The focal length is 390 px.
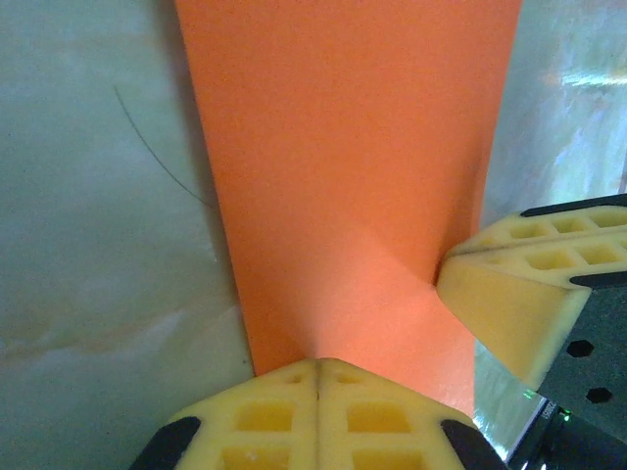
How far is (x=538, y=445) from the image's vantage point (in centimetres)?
35.2

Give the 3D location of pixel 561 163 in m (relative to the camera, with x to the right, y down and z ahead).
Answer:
(0.124, -0.036, 0.191)

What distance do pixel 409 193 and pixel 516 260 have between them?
0.128 ft

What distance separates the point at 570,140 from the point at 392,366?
15.2 cm

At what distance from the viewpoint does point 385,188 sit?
3.72 inches

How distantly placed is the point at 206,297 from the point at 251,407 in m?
0.023

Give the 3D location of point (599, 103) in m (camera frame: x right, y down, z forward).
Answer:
(0.157, -0.072, 0.209)

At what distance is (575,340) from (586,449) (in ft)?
1.131

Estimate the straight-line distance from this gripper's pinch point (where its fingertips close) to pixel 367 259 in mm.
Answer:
27

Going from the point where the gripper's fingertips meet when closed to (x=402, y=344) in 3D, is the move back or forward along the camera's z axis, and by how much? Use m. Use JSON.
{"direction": "forward", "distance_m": 0.029}

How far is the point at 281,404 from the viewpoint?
2.79 inches

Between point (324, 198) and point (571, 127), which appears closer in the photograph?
point (324, 198)

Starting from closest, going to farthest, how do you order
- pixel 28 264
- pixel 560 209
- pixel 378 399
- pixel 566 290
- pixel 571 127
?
pixel 28 264 < pixel 378 399 < pixel 566 290 < pixel 560 209 < pixel 571 127

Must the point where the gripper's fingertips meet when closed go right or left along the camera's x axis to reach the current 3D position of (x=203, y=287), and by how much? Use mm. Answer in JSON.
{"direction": "left", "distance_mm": 20}

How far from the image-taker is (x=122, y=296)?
0.186 feet

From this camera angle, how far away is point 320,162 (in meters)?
0.077

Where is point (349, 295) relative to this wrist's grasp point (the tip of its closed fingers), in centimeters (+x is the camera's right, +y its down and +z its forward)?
(0.8, -1.5, 0.1)

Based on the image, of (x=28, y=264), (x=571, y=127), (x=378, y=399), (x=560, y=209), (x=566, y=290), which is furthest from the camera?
(x=571, y=127)

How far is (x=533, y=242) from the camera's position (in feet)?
0.384

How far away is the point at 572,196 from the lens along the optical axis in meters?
0.225

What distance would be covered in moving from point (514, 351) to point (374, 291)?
1.71 inches

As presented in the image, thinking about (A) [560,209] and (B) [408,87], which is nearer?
(B) [408,87]

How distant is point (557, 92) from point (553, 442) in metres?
0.343

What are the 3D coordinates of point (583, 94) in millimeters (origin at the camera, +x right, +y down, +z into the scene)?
(131, -68, 185)

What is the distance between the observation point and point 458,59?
101 millimetres

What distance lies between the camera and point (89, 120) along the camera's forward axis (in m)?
0.048

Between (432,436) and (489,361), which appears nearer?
(432,436)
